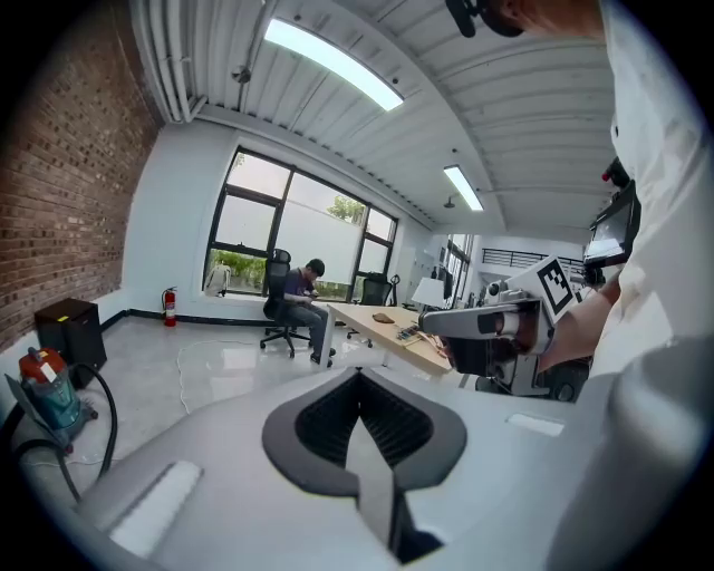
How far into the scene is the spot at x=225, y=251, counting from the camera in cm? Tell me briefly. 204 cm, roughly.
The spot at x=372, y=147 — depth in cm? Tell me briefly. Estimated at 203 cm.
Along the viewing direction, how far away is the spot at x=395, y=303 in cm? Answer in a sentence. The camera is 294 cm from the spot at x=395, y=303.
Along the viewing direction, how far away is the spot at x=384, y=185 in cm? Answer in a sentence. The depth is 301 cm.
